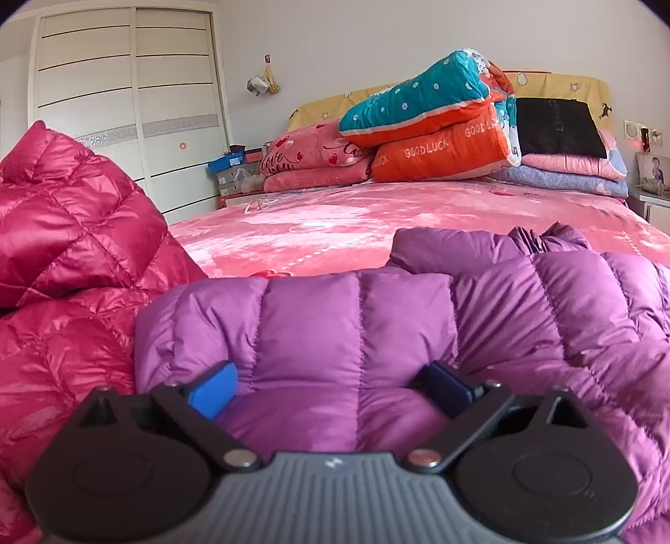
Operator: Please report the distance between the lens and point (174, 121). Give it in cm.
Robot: 183.4 cm, roughly.
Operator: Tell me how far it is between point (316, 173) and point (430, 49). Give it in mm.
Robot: That's roughly 932 mm.
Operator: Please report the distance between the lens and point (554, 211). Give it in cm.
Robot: Roughly 54.9 cm from the viewpoint.
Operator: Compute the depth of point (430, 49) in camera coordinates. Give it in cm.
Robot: The depth is 118.4 cm.
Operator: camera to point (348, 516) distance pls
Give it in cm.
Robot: It's 4.6 cm away.
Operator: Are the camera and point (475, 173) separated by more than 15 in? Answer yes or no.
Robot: yes
